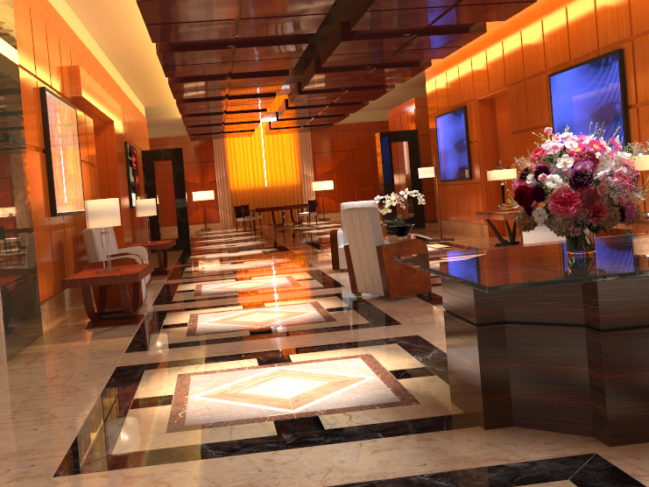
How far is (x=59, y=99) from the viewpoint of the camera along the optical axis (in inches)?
364

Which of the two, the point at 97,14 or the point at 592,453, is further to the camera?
the point at 97,14

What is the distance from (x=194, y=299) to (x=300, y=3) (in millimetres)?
3650

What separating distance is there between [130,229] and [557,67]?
8481mm

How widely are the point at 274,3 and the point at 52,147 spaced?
2983 millimetres

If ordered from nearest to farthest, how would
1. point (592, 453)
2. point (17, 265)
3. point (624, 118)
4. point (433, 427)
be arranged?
point (592, 453) → point (433, 427) → point (17, 265) → point (624, 118)

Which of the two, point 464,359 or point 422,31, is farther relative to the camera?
point 422,31

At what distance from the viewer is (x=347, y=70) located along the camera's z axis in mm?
14004

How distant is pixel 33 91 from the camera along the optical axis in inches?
320

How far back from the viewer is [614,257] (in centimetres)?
372

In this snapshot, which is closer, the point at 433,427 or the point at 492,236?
the point at 433,427

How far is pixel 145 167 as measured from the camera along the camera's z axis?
18.7m

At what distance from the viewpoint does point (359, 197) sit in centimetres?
3119

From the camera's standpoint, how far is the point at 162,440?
12.8ft

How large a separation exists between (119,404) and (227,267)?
851 centimetres

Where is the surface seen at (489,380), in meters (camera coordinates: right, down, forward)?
(0.76, 0.64, 3.68)

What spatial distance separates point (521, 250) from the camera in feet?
14.3

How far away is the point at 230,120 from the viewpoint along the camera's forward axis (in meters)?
21.0

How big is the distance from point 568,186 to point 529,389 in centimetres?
98

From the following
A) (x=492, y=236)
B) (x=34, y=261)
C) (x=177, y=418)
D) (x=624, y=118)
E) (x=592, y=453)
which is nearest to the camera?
(x=592, y=453)

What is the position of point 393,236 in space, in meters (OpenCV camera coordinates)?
(0.91, -0.10, 10.28)

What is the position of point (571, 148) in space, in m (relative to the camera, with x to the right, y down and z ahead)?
(1.19, -0.46, 3.79)

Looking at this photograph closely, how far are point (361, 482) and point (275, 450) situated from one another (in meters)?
0.59
